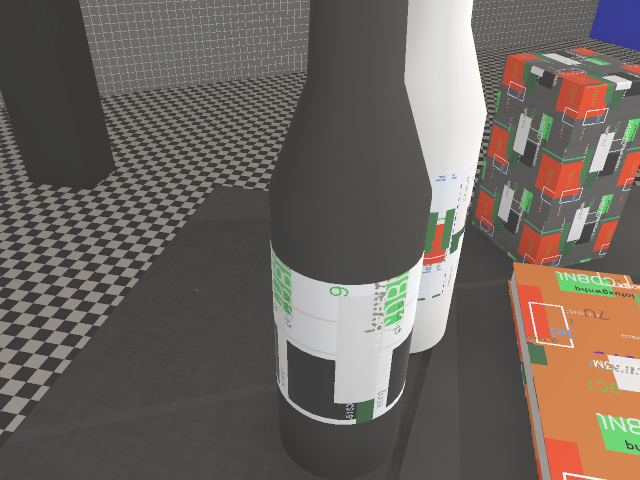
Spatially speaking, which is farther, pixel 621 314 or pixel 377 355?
pixel 621 314

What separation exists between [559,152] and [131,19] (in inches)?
110.77

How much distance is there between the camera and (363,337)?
0.199 meters

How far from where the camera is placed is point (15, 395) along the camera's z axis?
3.835 feet

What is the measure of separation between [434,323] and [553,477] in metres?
0.100

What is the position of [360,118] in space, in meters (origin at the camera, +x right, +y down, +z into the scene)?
(0.012, -0.037, 0.164)

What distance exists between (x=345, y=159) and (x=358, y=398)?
10.3 cm

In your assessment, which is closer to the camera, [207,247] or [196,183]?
[207,247]

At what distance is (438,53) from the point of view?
228 mm

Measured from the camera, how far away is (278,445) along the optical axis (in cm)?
26.3

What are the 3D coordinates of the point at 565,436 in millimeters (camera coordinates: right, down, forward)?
(113, 91, 246)

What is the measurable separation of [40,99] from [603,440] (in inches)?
76.95

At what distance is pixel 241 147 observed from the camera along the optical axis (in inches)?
90.17

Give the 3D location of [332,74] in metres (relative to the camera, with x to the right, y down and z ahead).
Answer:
(0.004, -0.050, 0.161)

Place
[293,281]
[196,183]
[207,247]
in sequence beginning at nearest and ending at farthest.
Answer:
[293,281] < [207,247] < [196,183]

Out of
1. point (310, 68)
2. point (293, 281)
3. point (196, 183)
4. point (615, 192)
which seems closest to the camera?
point (310, 68)

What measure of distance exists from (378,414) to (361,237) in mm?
94

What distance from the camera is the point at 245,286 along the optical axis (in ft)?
1.203

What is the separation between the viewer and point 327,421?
0.226m

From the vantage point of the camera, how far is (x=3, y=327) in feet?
4.419

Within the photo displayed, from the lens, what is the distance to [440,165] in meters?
0.246

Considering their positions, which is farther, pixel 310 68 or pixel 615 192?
pixel 615 192

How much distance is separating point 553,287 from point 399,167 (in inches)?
8.41
